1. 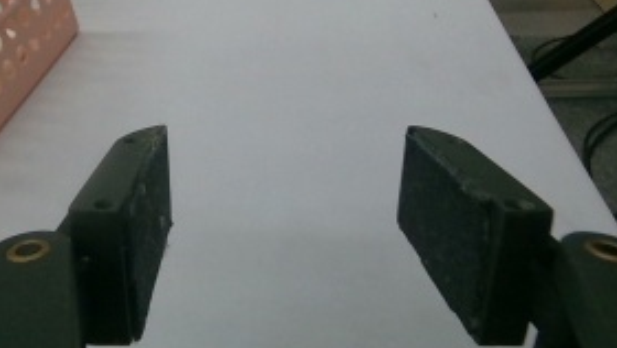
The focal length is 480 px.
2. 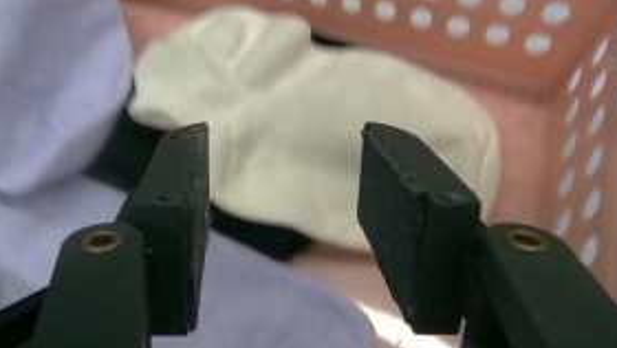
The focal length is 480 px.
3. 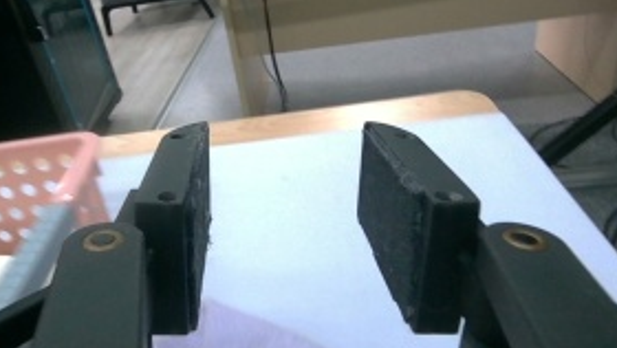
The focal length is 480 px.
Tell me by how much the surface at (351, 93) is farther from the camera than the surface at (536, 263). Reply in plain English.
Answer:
Around 1880 mm, I think.
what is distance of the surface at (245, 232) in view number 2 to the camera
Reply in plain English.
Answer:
Around 164 mm.
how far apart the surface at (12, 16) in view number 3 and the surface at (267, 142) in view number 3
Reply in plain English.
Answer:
Just about 1248 mm.
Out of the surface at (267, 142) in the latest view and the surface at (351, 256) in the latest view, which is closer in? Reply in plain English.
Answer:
It looks like the surface at (351, 256) in the latest view is nearer.
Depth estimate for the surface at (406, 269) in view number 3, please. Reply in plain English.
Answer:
85 mm, roughly.
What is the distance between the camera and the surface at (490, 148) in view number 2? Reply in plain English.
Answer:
It's about 177 mm away.
